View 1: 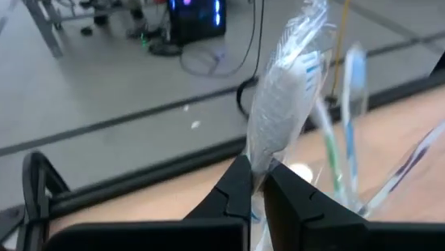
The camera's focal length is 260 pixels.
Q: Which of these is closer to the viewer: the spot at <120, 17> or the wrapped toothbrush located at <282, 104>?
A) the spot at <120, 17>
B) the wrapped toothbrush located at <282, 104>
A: B) the wrapped toothbrush located at <282, 104>
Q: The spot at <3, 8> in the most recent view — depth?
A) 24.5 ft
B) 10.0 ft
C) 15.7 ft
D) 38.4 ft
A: B) 10.0 ft
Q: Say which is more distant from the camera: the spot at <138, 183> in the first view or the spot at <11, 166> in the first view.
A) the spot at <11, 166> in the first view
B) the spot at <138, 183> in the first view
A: A) the spot at <11, 166> in the first view
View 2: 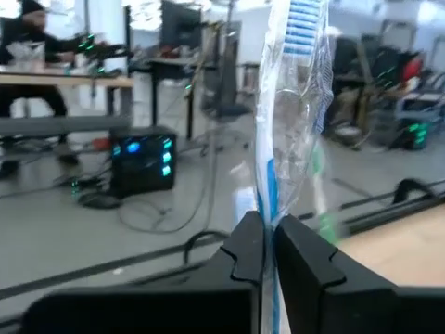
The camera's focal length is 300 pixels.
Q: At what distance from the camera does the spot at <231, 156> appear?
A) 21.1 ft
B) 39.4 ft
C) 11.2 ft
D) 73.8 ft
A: C) 11.2 ft
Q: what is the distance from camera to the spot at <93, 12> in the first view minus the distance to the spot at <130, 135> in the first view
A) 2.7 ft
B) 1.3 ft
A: A) 2.7 ft
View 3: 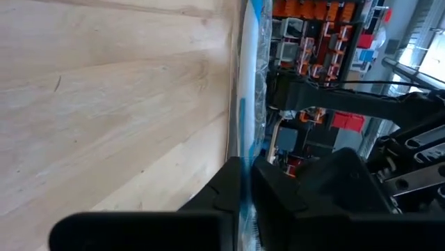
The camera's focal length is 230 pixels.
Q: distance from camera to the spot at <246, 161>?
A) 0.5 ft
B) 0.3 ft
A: B) 0.3 ft
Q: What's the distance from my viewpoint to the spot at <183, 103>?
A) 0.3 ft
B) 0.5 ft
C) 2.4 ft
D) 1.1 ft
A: D) 1.1 ft
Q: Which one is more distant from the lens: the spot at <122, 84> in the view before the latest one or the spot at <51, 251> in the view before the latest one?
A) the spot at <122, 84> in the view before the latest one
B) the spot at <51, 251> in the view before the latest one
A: A) the spot at <122, 84> in the view before the latest one
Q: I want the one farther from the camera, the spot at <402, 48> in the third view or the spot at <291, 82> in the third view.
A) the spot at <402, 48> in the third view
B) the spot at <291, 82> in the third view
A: A) the spot at <402, 48> in the third view
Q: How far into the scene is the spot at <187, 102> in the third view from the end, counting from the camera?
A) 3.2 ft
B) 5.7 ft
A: B) 5.7 ft
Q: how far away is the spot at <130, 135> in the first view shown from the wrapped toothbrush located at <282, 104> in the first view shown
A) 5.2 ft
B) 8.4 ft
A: A) 5.2 ft
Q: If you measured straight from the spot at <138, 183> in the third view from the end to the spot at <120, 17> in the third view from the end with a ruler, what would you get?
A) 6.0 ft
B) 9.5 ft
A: B) 9.5 ft
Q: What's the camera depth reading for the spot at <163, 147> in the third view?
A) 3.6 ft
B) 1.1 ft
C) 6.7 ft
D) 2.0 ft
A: B) 1.1 ft
